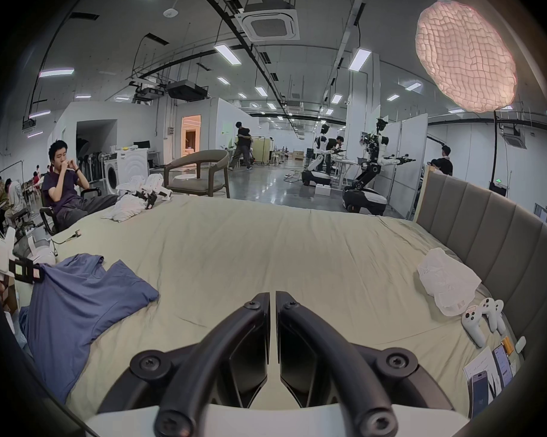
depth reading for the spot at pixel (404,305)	311 millimetres
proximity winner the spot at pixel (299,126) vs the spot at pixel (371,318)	the spot at pixel (371,318)
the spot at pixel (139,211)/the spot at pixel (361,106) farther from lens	the spot at pixel (361,106)
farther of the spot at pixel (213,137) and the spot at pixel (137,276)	the spot at pixel (213,137)
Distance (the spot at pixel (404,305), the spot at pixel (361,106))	6399 millimetres
